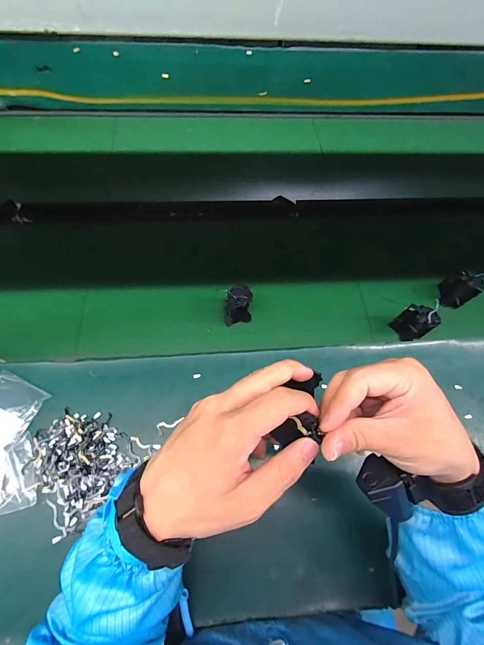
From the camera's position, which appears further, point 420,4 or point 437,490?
point 437,490

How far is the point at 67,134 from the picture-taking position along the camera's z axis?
713mm

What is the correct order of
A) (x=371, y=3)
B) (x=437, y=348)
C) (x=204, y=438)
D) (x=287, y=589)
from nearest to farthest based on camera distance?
(x=371, y=3) → (x=204, y=438) → (x=287, y=589) → (x=437, y=348)

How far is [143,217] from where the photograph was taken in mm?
631

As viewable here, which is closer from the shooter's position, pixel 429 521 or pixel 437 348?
pixel 429 521

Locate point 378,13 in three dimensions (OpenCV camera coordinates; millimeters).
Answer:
(60, -136, 137)

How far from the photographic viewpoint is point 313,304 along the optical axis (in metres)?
0.571

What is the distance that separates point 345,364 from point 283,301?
0.156 m

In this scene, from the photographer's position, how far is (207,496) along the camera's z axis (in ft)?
0.661

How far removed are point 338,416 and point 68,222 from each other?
63.5cm

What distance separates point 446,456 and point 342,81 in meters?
1.024

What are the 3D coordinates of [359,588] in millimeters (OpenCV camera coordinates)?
(147, 331, 389)

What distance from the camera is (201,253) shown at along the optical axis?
67.4 centimetres

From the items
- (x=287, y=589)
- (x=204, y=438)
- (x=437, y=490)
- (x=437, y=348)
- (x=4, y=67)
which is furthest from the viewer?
(x=4, y=67)

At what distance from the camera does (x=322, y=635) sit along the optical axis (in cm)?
32.8

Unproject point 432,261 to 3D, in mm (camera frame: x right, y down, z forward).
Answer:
(498, -159, 814)

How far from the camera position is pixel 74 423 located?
0.450 metres

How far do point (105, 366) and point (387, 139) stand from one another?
90.1 cm

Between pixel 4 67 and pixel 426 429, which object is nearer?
pixel 426 429

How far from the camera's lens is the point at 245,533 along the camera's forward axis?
416 millimetres

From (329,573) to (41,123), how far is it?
1.020 metres

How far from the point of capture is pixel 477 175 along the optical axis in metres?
0.895

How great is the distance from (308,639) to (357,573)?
11.1 centimetres
